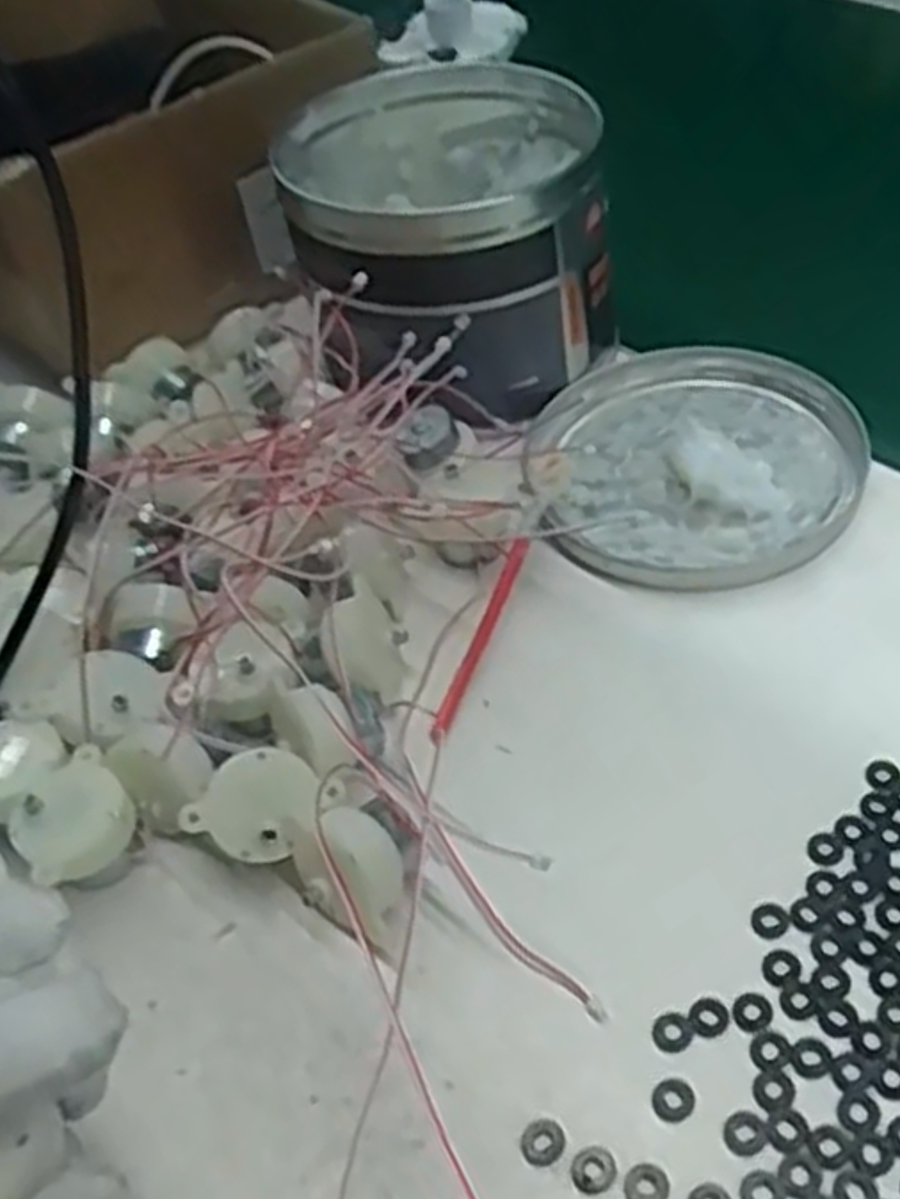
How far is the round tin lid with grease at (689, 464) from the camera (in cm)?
48.7
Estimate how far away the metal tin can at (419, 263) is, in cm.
51.9
